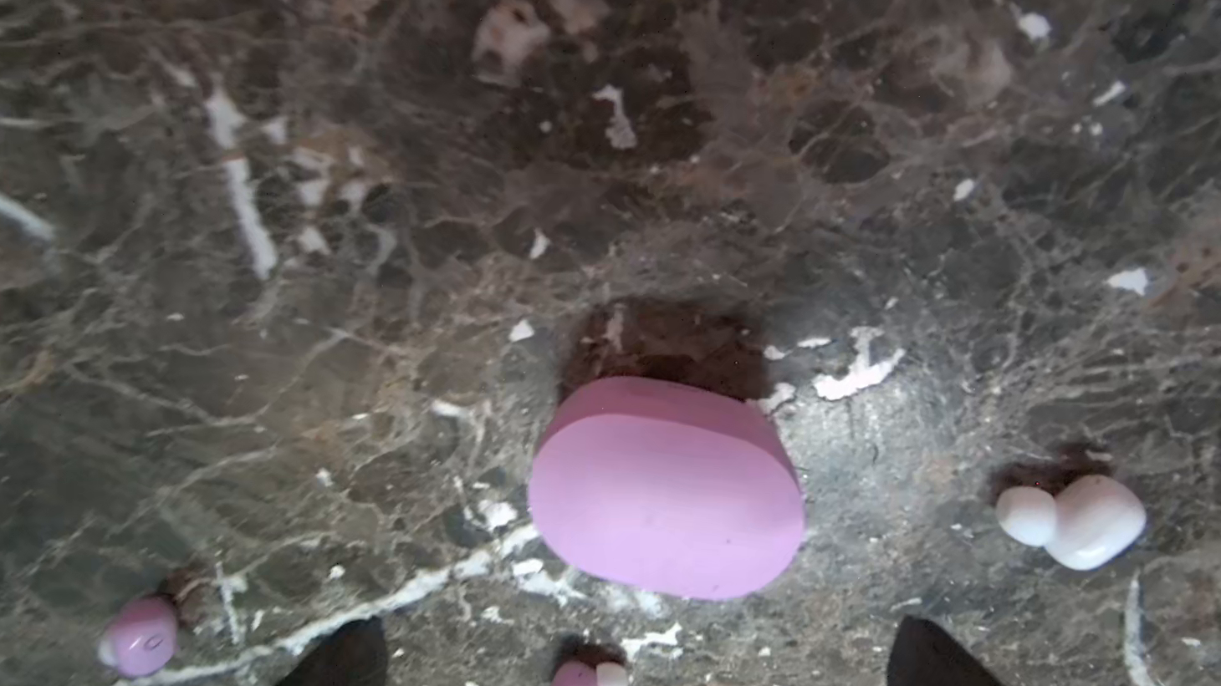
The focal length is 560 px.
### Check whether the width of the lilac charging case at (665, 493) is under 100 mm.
Yes

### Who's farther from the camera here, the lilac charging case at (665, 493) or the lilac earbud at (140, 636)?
The lilac earbud

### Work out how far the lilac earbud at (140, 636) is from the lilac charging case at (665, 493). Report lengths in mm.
About 168 mm

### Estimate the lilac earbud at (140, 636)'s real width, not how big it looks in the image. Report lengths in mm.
About 19 mm

